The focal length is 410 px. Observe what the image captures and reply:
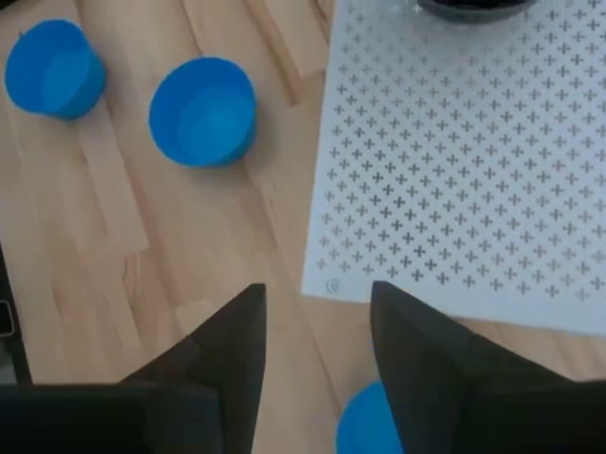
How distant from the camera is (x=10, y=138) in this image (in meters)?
0.52

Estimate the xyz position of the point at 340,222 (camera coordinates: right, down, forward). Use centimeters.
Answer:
(2.5, -0.3, 28.6)

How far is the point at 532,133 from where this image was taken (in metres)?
0.27

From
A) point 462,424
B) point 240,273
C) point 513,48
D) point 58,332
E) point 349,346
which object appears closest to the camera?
point 462,424

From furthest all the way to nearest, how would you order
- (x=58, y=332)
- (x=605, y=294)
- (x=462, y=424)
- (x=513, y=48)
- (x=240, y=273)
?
(x=58, y=332) → (x=240, y=273) → (x=513, y=48) → (x=605, y=294) → (x=462, y=424)

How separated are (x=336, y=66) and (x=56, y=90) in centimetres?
40.4

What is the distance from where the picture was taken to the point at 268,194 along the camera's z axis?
442 mm

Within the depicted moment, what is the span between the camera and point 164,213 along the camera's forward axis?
46.2cm

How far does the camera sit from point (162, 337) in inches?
17.35

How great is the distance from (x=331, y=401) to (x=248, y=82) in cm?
33.2

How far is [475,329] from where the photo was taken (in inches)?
15.19

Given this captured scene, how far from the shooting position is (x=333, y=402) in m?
0.40

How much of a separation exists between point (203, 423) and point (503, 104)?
0.965 ft

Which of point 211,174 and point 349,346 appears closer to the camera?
point 349,346

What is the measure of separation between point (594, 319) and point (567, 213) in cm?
6.6

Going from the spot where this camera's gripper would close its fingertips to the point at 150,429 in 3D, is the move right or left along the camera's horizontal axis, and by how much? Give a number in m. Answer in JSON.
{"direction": "left", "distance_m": 0.018}

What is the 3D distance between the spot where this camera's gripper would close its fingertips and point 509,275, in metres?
0.20

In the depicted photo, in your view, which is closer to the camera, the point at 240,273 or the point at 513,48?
the point at 513,48

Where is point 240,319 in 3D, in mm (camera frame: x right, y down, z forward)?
(-12, 18, 79)

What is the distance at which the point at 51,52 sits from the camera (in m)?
0.51

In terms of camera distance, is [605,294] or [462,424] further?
[605,294]

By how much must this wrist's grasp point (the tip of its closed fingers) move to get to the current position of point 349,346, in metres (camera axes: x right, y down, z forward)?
(0.040, 0.099, 0.295)

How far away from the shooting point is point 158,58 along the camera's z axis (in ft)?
1.62

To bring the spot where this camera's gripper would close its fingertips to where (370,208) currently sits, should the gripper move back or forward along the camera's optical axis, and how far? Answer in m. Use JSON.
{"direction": "forward", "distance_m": 0.174}

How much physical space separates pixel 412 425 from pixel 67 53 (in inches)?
23.68

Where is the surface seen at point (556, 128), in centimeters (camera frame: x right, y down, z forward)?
(16.4, -6.4, 27.1)

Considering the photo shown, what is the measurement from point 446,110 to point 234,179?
244 mm
